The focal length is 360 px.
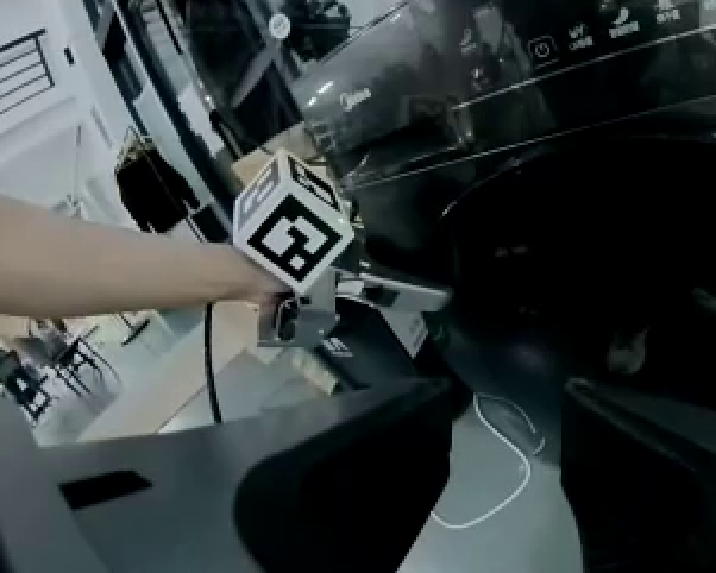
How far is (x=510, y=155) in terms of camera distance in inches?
9.50

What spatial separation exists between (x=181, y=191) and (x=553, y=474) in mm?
3423

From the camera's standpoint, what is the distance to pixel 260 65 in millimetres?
927

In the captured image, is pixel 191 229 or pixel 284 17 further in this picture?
pixel 191 229

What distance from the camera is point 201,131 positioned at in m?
2.667

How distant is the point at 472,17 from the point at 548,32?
56 mm

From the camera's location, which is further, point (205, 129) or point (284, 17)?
point (205, 129)

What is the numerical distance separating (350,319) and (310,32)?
71.9 cm

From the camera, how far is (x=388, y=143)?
0.327m

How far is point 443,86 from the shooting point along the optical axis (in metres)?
0.243

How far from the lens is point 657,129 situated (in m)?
0.150

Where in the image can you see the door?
[695, 286]

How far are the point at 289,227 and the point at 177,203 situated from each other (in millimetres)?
3352

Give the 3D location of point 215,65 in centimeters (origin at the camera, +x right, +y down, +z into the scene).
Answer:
(-49.4, -64.8, 104.5)

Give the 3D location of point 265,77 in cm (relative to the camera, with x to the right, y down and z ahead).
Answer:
(-30.0, -56.8, 96.4)

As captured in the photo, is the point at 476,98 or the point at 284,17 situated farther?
the point at 284,17

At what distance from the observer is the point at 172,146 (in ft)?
9.957

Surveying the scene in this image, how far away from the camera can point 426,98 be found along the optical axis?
261 mm
